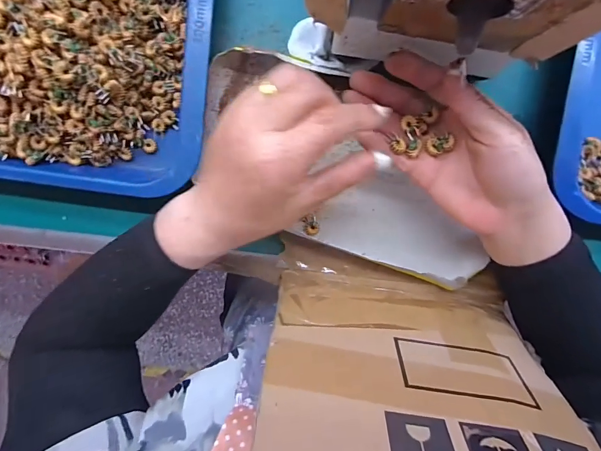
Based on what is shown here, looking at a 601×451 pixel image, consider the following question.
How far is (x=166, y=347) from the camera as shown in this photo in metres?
1.165

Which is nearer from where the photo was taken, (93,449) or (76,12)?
(93,449)

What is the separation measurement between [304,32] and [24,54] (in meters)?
0.211

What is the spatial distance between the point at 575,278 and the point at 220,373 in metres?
0.292

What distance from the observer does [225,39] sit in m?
0.330

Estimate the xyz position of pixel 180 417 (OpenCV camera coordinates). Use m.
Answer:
(-0.081, 0.131, 0.252)

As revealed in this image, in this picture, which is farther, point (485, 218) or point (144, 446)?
point (485, 218)

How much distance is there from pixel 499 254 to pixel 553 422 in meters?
0.120

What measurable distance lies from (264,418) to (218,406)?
6.5cm

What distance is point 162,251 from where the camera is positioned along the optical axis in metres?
0.264

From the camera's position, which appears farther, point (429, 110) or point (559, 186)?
point (559, 186)

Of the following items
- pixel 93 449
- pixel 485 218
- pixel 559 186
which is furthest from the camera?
pixel 559 186

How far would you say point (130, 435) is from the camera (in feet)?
0.814

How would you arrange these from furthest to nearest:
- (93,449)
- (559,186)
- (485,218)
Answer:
(559,186), (485,218), (93,449)

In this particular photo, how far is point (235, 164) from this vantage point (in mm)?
218

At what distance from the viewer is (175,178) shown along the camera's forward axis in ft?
1.027

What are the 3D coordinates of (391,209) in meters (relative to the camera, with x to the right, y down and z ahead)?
(0.085, -0.015, 0.339)

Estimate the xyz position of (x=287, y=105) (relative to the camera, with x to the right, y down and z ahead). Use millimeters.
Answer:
(-7, -69, 211)

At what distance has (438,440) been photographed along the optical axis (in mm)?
206

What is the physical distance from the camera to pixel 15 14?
0.258 m

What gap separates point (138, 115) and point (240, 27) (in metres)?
0.120

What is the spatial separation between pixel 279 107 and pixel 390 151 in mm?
103

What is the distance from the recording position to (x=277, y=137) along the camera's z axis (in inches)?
8.14
